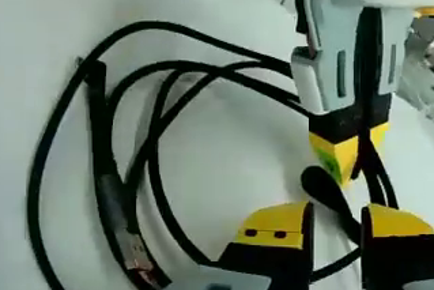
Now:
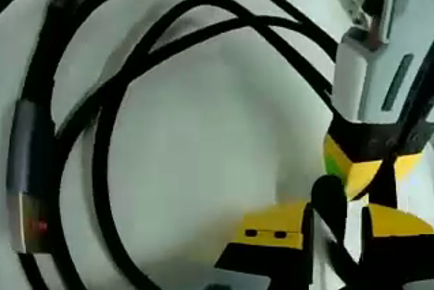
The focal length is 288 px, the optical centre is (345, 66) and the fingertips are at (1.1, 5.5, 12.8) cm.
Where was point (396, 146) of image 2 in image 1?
[363, 120]
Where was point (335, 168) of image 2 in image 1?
[323, 154]
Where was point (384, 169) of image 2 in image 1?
[363, 144]
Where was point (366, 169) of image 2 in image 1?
[347, 147]
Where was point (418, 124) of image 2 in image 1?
[373, 98]
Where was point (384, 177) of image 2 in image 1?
[367, 152]
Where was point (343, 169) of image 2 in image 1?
[329, 152]
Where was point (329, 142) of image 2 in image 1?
[312, 136]
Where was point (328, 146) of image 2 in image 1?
[312, 140]
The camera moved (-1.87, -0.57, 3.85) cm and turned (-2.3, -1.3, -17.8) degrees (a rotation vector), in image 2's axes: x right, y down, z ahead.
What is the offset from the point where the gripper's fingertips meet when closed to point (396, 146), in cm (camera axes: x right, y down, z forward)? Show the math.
Match in image 1: (363, 120)
Lens distortion: small
Corrected for the turn = (363, 120) rotated by (2.3, 1.3, 17.8) degrees = (354, 112)
Shift in x = 354 - 396 = -42 px
Pixels from centre = 354 - 345 = 9 px
Depth = (focal length * move right - pixels from centre * move ahead) / shift = (288 * (-1.87) - 9 * 3.85) / (-42) = (-538.56 - 34.65) / (-42) = -573.21 / (-42) = 13.6 cm
Right of the camera ~ 2.5 cm
Down from the camera ~ 4.0 cm
Offset = (right, down, depth) - fingertips = (2.5, 4.0, 13.6) - (1.1, 5.5, 12.8) = (1.4, -1.5, 0.8) cm
Between the fingers? maybe
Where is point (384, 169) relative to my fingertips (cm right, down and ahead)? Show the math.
Match in image 1: (363, 144)
Lens distortion: small
Corrected for the turn = (363, 144) rotated by (2.3, 1.3, 17.8) degrees = (347, 135)
Shift in x = 347 - 384 = -37 px
Pixels from centre = 347 - 345 = 2 px
Depth = (focal length * move right - pixels from centre * move ahead) / shift = (288 * (-1.87) - 2 * 3.85) / (-37) = (-538.56 - 7.7) / (-37) = -546.26 / (-37) = 14.8 cm
Right of the camera ~ 2.1 cm
Down from the camera ~ 5.6 cm
Offset = (right, down, depth) - fingertips = (2.1, 5.6, 14.8) - (1.1, 5.5, 12.8) = (1.0, 0.1, 2.0) cm
Between the fingers? no
